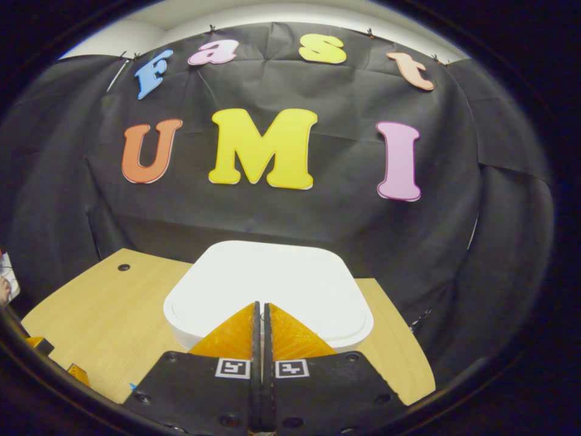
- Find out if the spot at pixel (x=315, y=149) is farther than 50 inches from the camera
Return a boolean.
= false
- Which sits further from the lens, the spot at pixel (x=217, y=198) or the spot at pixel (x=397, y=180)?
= spot at pixel (x=217, y=198)
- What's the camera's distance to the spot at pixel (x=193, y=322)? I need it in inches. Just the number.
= 5
